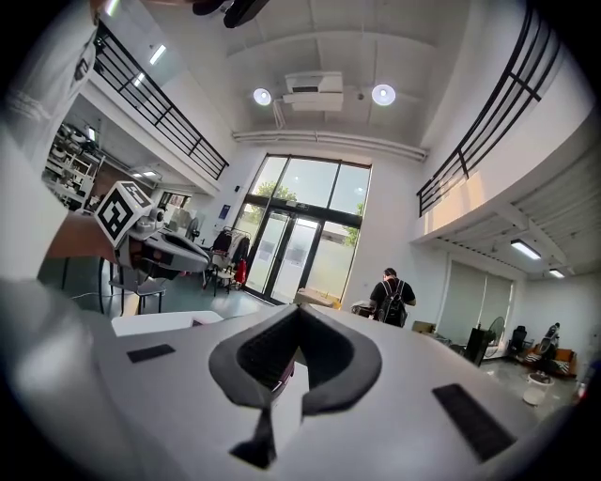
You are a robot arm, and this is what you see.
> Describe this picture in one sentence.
A fisheye view from a gripper shows a bright, high-ceilinged room with tall glass doors, upper-level railings, assorted furniture and a person wearing a backpack.
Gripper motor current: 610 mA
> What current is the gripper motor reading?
The gripper motor current reads 610 mA.
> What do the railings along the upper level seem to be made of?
They seem to be made of black-painted metal.
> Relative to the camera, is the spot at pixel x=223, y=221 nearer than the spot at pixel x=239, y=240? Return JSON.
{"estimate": false}
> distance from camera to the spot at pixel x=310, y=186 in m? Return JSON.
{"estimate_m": 3.99}
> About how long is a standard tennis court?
A standard tennis court is about 23.8 metres (78 feet) long.
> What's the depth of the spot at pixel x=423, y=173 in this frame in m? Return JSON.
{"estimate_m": 2.92}
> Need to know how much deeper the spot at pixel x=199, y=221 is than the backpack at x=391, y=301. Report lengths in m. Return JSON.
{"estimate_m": 2.57}
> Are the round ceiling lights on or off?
Switched on
